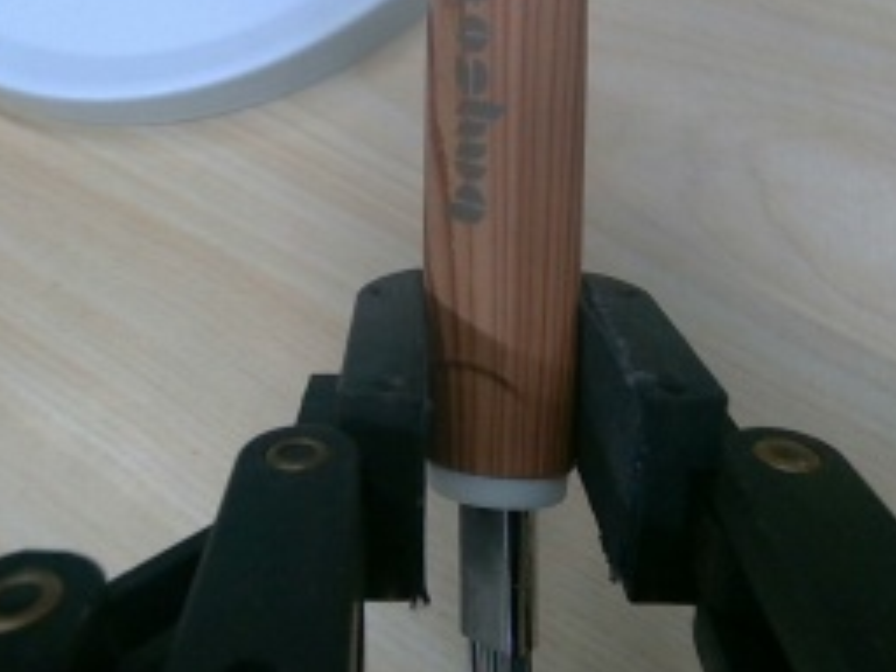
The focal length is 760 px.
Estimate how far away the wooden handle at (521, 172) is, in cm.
8.6
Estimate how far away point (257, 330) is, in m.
0.167
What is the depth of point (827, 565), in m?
0.056
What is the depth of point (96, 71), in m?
0.178
